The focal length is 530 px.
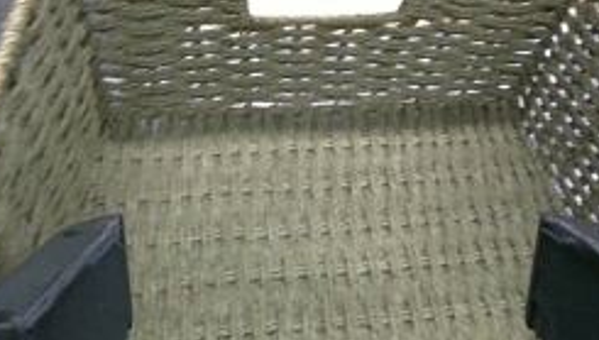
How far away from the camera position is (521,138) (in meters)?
0.322

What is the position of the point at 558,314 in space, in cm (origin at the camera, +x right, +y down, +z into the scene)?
(4.6, 2.6, 9.4)

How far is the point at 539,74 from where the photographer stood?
314 mm

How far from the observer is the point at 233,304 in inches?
9.65

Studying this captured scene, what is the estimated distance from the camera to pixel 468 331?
243 mm

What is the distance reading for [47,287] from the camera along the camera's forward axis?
0.232 feet

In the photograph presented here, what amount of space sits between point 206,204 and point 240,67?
81 millimetres

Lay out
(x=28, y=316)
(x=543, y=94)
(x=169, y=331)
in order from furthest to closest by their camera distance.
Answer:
(x=543, y=94) → (x=169, y=331) → (x=28, y=316)

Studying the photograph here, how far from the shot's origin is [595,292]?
8.4 centimetres

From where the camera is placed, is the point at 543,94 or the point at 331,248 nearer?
the point at 331,248

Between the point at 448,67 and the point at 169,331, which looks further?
the point at 448,67

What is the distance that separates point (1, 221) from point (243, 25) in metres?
0.158

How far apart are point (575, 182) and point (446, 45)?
102 millimetres

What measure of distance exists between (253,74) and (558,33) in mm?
169

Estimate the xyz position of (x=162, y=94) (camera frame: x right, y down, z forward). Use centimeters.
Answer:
(-7.9, -4.3, 30.7)

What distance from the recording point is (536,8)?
29.2 centimetres

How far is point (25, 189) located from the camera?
0.637 feet

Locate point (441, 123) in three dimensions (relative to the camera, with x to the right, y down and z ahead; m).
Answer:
(0.086, -0.028, 0.326)

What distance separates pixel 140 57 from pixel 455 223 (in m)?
0.190

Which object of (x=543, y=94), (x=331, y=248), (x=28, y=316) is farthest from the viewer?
(x=543, y=94)

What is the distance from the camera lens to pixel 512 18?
295 millimetres

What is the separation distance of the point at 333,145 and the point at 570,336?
0.225 m

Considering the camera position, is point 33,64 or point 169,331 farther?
point 169,331
